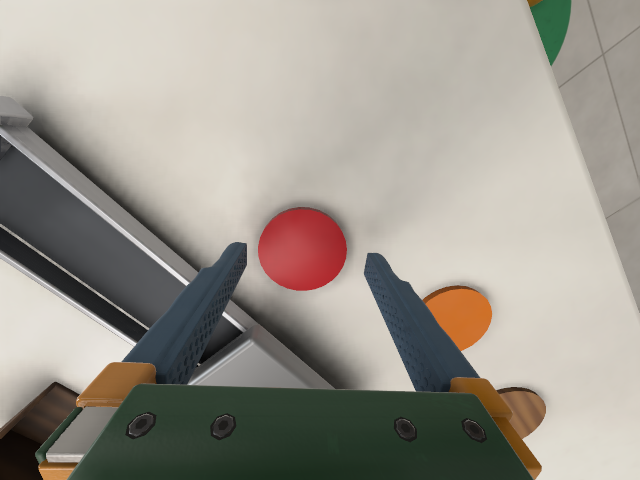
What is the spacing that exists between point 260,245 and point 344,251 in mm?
66

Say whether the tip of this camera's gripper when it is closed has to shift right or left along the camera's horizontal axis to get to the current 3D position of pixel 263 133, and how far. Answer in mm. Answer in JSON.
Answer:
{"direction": "left", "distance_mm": 30}

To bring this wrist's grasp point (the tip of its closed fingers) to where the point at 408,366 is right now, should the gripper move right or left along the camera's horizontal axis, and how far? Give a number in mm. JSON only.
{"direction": "right", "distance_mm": 44}

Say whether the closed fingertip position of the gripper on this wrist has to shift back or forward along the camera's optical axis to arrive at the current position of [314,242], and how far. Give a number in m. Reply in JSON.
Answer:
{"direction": "forward", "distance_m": 0.019}

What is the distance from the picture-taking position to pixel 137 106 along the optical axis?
0.158 m

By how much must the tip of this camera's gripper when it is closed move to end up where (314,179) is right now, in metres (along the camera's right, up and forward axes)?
(0.005, 0.058, 0.013)

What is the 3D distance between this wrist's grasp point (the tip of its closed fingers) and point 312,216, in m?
0.034

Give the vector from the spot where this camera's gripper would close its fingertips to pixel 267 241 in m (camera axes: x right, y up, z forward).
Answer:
(-0.031, 0.012, 0.019)

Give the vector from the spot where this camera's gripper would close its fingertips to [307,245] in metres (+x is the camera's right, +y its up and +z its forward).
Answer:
(-0.001, 0.009, 0.020)

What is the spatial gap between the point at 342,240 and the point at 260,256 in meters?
0.065

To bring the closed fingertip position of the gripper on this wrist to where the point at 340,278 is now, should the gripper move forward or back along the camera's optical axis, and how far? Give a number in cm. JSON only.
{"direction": "forward", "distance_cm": 4.5}

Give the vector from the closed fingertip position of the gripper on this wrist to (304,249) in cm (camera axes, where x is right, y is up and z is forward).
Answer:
(-0.3, 0.6, 2.1)

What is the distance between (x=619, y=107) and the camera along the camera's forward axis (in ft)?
2.815

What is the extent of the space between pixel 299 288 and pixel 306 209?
67mm

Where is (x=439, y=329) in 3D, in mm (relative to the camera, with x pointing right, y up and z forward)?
(48, -36, 98)

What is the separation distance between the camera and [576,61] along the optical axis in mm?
799

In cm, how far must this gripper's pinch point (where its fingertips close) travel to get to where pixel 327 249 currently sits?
2.7

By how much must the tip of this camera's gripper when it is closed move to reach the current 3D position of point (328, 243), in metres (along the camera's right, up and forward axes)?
(0.015, 0.010, 0.020)

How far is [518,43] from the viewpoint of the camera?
0.158 meters

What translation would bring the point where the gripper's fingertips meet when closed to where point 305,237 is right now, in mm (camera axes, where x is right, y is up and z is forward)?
(-2, 15, 18)
